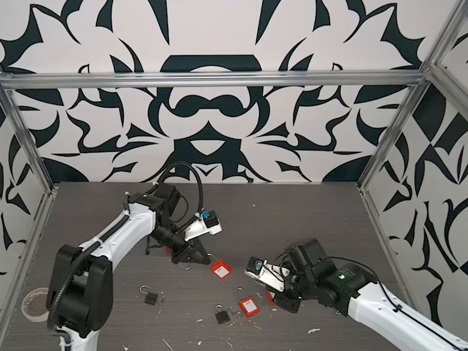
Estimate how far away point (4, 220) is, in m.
1.012
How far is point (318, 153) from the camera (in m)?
1.202
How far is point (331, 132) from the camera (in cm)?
113.6
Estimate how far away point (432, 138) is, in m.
0.940
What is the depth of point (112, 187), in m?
1.262
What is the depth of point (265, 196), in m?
1.273
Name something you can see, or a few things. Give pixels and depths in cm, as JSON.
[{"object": "red padlock", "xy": [249, 307], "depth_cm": 91.7}, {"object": "aluminium cage frame", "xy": [423, 75], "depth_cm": 93.9}]
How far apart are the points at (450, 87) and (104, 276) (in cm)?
95.3
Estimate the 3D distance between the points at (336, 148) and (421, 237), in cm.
39.8
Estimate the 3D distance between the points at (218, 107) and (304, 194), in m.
0.481
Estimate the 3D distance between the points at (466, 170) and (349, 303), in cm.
56.1
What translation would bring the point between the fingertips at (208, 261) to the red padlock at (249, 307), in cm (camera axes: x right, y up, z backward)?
11.5, -13.2, -5.4
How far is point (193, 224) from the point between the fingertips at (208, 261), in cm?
12.6
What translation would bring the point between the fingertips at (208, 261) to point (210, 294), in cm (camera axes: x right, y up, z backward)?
1.1, -10.7, -9.9
